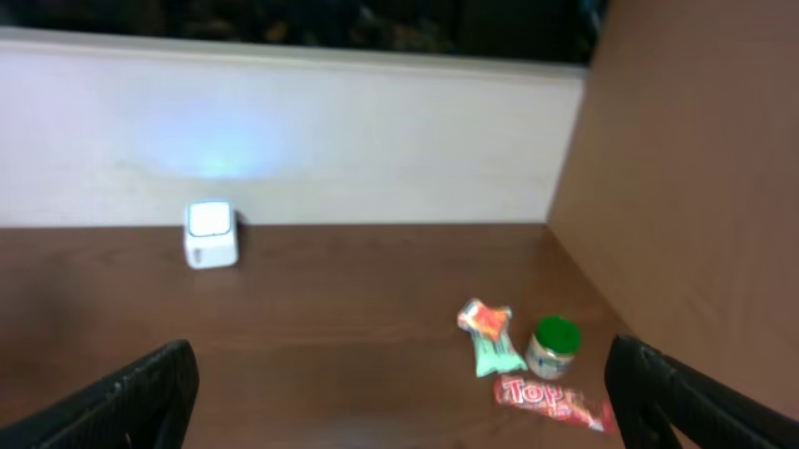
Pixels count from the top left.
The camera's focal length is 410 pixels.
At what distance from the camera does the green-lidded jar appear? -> Around 62.3cm.
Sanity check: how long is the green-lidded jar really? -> close to 9.8cm
